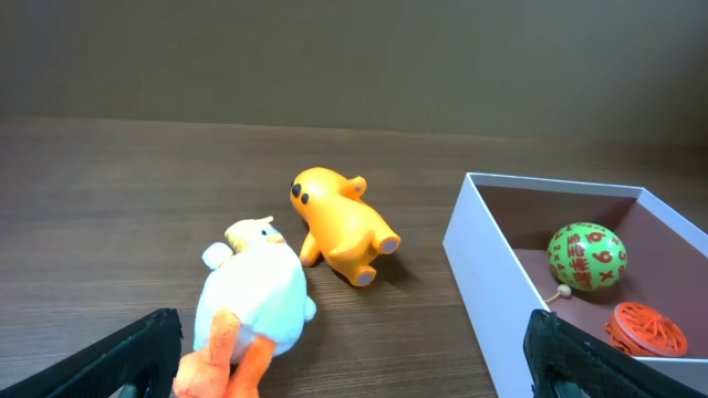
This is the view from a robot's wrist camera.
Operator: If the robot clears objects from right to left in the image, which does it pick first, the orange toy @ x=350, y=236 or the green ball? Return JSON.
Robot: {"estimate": "the green ball"}
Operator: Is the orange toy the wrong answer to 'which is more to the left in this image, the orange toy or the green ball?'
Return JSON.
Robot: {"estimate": "no"}
